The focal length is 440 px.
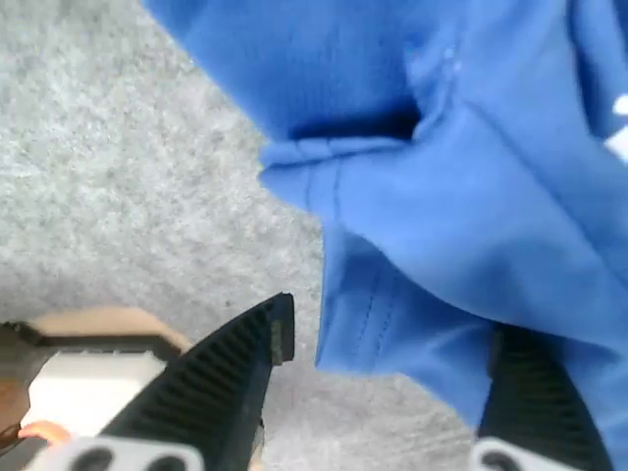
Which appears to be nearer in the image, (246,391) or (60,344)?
(246,391)

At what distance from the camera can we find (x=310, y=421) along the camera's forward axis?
0.200 meters

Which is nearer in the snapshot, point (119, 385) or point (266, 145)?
point (266, 145)

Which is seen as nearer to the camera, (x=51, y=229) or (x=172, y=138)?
(x=172, y=138)

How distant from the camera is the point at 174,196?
0.141 metres

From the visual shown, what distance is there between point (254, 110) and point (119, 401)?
5.40 inches

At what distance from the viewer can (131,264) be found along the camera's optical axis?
0.161 metres

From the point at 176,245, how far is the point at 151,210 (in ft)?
0.049

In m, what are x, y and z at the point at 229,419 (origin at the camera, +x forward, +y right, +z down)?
(0.086, -0.018, 0.036)

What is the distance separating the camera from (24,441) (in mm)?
201

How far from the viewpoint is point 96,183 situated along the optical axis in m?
0.142

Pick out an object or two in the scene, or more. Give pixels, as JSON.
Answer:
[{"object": "blue shirt", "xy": [471, 177]}]

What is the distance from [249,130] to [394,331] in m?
0.069

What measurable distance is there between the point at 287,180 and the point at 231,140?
0.021 m

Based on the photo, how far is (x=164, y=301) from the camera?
0.557 ft

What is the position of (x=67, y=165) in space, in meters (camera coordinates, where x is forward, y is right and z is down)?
(0.139, -0.080, -0.022)

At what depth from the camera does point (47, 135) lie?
5.25 inches

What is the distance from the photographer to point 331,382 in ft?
0.597
